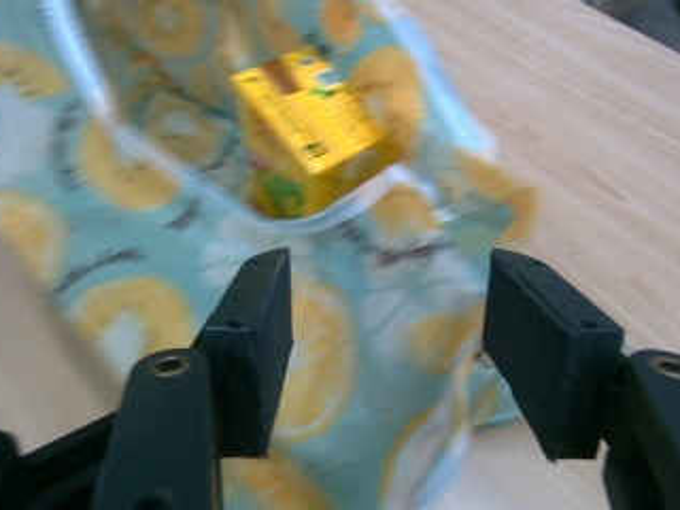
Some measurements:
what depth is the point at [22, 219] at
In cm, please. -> 18.1 centimetres
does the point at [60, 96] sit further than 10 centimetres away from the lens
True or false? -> True
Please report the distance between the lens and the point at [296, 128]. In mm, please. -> 172 millimetres
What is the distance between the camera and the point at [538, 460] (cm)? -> 21.5 centimetres
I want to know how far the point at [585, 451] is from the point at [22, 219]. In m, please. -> 0.201 metres
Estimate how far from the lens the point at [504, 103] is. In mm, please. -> 344 millimetres
